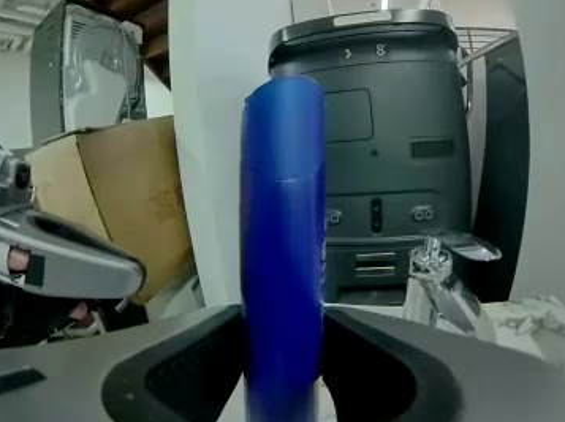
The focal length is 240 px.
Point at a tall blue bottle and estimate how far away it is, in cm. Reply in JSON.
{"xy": [284, 113], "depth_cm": 7.3}
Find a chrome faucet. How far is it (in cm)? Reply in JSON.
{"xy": [431, 267], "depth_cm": 19.5}
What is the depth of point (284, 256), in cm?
7.3
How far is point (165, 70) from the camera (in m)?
2.16
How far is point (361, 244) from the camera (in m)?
0.58
